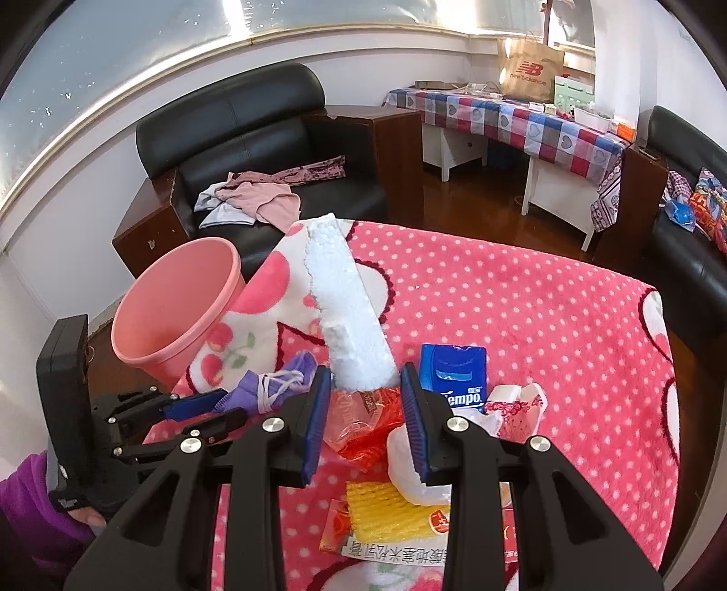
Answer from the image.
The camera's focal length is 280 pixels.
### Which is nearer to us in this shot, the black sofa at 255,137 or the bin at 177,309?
The bin, it seems.

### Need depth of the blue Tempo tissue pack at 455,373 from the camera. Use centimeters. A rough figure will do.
I'd say 20cm.

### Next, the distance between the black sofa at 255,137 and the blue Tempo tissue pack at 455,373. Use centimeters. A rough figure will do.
It's about 110cm.

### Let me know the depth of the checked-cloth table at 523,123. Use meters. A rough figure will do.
Looks like 0.86m.

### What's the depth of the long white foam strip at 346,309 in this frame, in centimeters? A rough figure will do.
Roughly 14cm from the viewpoint.

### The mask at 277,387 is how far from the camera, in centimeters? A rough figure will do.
21cm from the camera.

